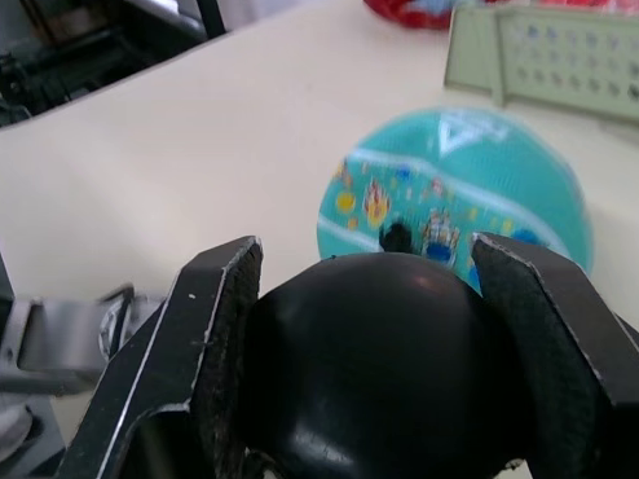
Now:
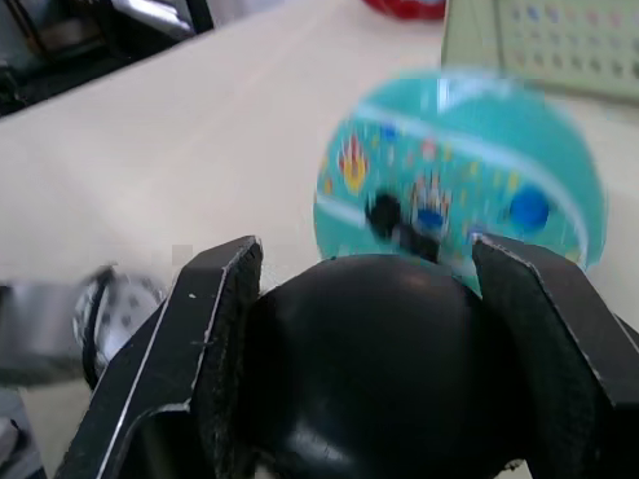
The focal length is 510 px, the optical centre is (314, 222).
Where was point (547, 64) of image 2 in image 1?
[547, 83]
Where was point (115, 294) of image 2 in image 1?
[136, 312]
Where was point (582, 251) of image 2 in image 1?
hidden
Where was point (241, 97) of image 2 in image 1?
[251, 107]
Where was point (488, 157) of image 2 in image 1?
[482, 198]
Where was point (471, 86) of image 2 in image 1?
[470, 133]
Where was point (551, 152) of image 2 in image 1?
[541, 194]
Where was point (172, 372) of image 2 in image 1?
on the gripper
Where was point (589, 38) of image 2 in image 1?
[588, 60]
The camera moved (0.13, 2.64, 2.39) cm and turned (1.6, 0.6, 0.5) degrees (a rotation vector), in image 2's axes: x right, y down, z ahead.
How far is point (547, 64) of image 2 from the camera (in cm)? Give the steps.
Match in image 1: (547, 83)
Lens distortion: small
Without the rotation = (547, 83) rotated by (-1.6, -0.6, -0.5) degrees = (538, 97)
Disparity in y = 97 - 64 = 33 px
Pixels from centre = 97 - 222 = -125 px
Depth = (focal length * move down - pixels from centre * move ahead) / disparity = (510 * 2.64 - (-125) * 2.39) / 33 = (1346.4 - (-298.75)) / 33 = 1645.15 / 33 = 49.9 cm
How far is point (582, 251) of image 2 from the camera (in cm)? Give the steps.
Match in image 1: hidden, so can't triangulate
Depth by eye ~ 25.4 cm
